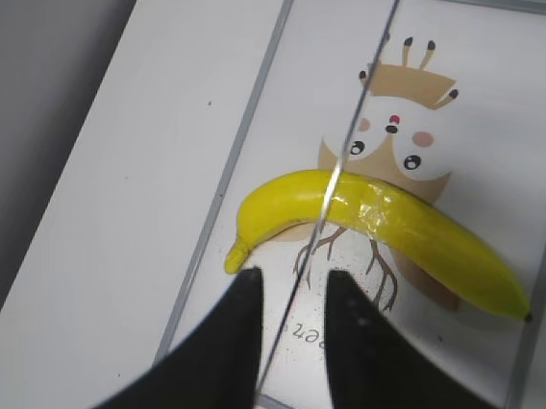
How far from the camera would you say pixel column 78, row 353 is in millimeters? -> 81
Estimate how far from the lens pixel column 14, row 227 is. I need it in millimeters. -> 431
Length of the straight line joining pixel column 55, row 262 and pixel column 229, row 79 in millimeters? -> 203
Estimate the camera's range to pixel column 20, row 293. I need it in millimeters. -> 396
I'm checking: pixel column 229, row 79 further than 260 millimeters from the camera? Yes or no? -> yes
How far into the scene is pixel column 446, row 0, counting from the camera in millimeters? -> 320
which one closer to camera, pixel column 418, row 80 or pixel column 55, row 262? -> pixel column 418, row 80
Estimate the real-world distance between pixel column 78, row 353 and pixel column 418, row 80. I need it in millimeters. -> 290
